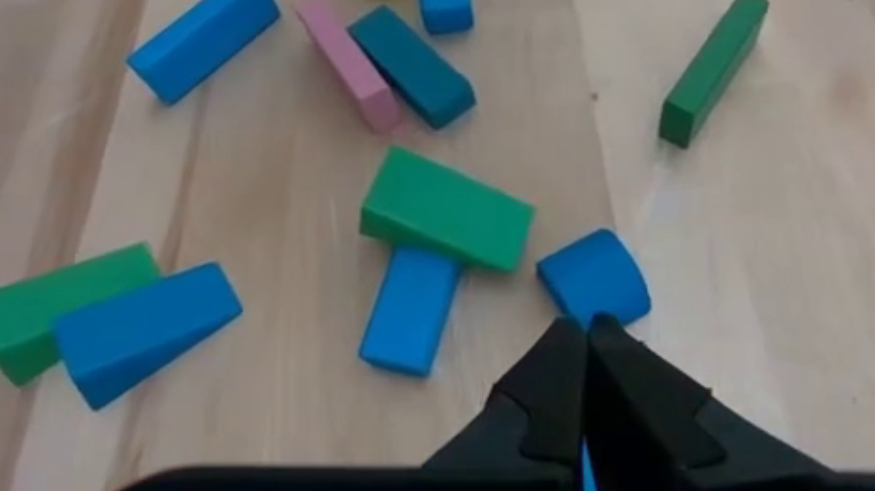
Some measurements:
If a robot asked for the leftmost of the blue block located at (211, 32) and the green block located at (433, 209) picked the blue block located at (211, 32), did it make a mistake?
No.
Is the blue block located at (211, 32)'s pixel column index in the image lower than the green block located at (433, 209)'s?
Yes.
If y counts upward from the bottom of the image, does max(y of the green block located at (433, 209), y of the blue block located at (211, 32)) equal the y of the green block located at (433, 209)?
No.
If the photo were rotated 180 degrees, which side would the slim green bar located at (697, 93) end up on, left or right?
Left.
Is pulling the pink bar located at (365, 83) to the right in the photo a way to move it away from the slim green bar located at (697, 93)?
No.
